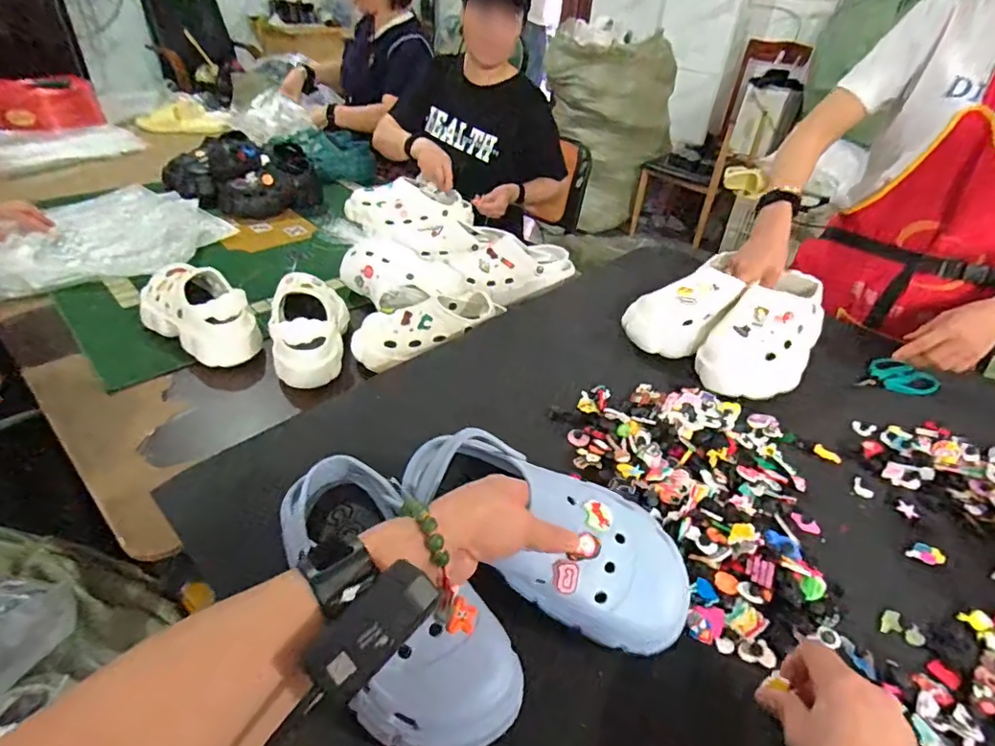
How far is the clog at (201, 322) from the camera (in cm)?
89.6
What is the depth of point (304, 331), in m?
0.855
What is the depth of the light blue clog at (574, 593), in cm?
44.5
